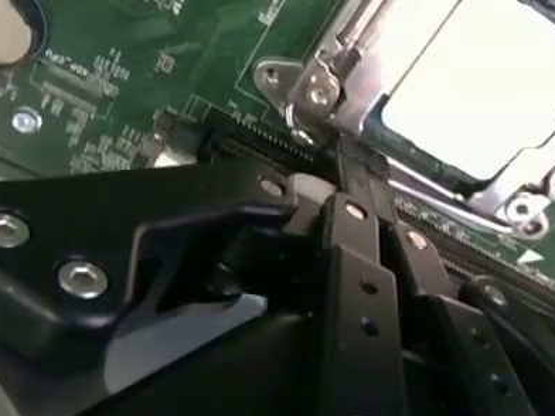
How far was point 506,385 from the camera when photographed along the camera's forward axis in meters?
0.085

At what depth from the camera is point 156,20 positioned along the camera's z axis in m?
0.144

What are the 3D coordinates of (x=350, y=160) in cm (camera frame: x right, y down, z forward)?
(1.9, -1.2, 14.5)

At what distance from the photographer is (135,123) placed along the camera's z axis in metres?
0.161

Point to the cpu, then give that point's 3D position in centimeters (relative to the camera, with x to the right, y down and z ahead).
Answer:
[490,82], at (5.5, -3.2, 14.0)

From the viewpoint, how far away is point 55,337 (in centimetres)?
6.9

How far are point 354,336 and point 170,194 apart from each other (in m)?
0.040

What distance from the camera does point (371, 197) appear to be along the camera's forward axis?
5.37 inches

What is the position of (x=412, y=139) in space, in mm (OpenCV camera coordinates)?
(37, -19, 151)

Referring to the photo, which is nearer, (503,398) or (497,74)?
(503,398)

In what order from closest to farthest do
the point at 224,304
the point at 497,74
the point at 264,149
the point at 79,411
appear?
the point at 79,411 → the point at 224,304 → the point at 497,74 → the point at 264,149

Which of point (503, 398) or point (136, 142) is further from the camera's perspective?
point (136, 142)

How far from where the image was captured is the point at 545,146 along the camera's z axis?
15.1cm

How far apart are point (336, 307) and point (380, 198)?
0.058 meters

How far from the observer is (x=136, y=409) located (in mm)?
65

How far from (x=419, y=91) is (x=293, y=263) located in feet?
0.196

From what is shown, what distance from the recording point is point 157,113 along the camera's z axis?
159 mm

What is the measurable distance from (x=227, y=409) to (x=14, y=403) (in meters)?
0.025
